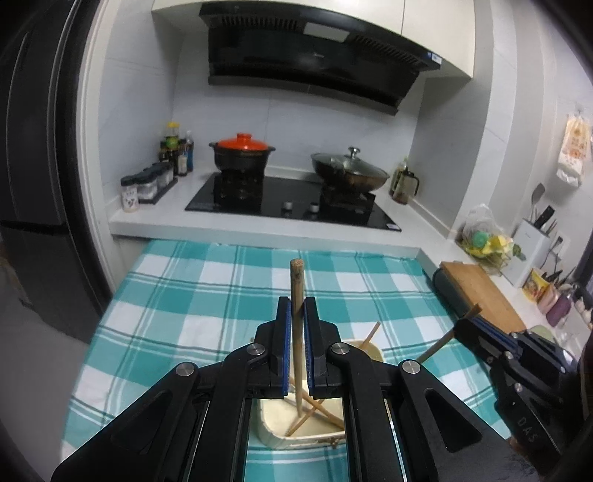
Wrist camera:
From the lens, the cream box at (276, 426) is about 10.0 inches away.
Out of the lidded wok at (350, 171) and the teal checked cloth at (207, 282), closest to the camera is the teal checked cloth.
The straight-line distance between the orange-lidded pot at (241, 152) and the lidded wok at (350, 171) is 14.4 inches.
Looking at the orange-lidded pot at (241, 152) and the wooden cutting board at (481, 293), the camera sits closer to the wooden cutting board.
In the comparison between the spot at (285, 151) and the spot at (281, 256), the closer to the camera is the spot at (281, 256).
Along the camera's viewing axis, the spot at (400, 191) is 42.4 inches out.
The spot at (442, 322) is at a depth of 19.1 inches.
